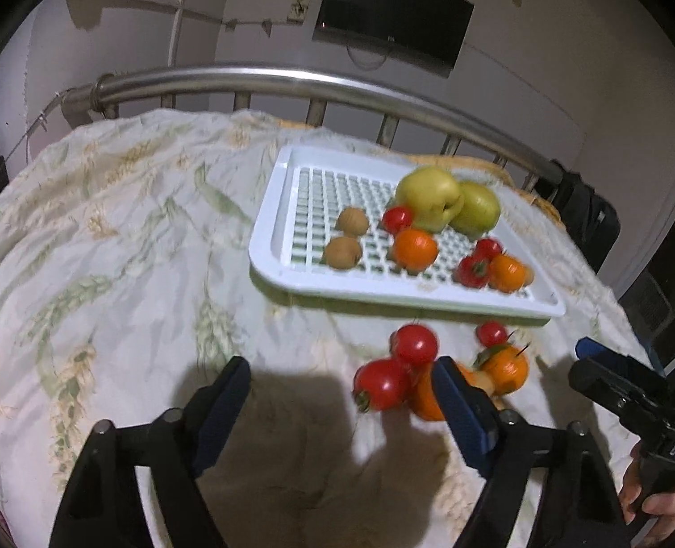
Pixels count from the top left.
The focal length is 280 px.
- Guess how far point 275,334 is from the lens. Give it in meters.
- 0.162 meters.
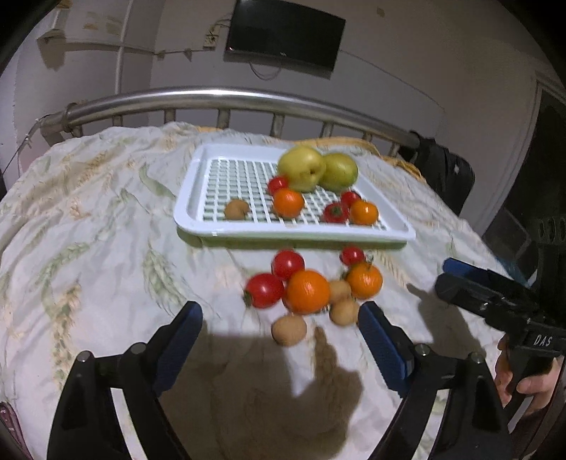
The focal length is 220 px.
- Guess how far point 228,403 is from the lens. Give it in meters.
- 0.113 meters.
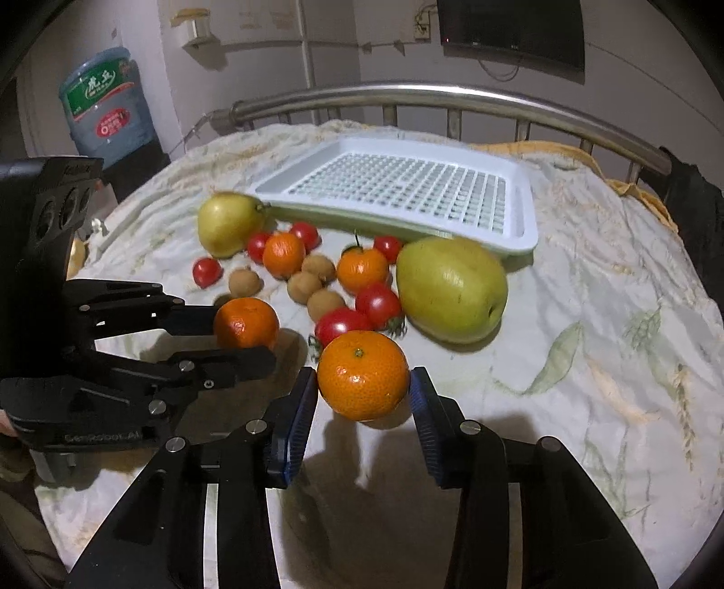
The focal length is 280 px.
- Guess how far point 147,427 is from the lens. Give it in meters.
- 0.071 meters.
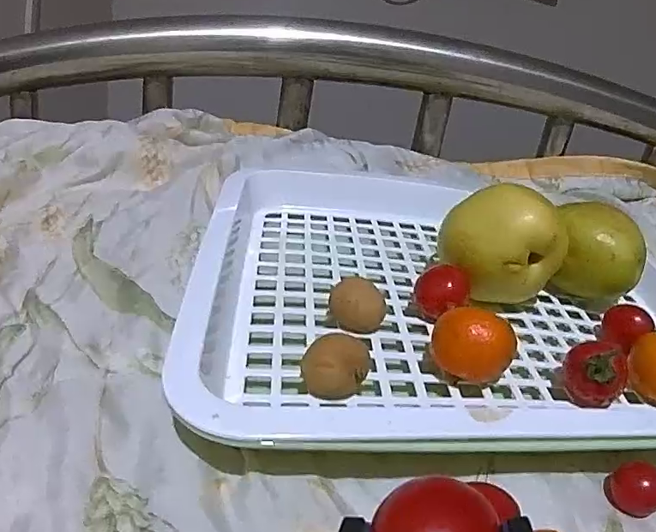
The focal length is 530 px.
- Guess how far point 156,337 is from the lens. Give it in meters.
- 0.246 meters.
